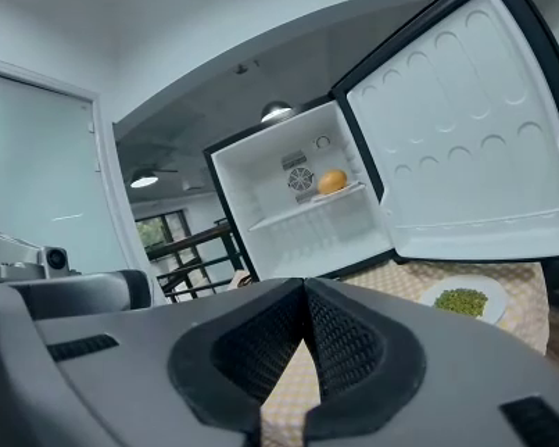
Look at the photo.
- Is the distance from the camera to the spot at (418,213) smaller than the distance from the camera to the spot at (280,188)? Reply YES or NO.
- YES
- Looking at this photo, what's the depth of the bun? Use centimeters. A rough figure will do. Don't use digits. Write "None" for anything that's not in the picture.
- fifty-seven centimetres
